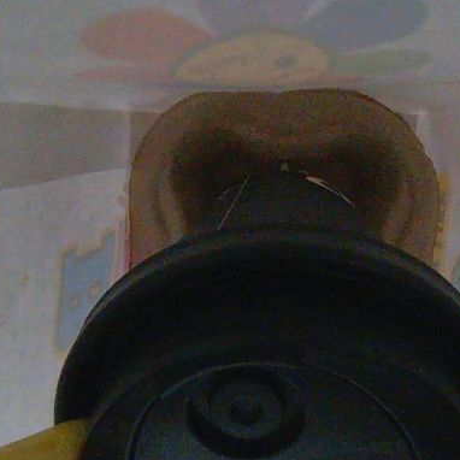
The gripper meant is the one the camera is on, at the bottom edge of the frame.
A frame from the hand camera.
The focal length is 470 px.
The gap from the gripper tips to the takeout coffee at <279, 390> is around 2.6 cm.
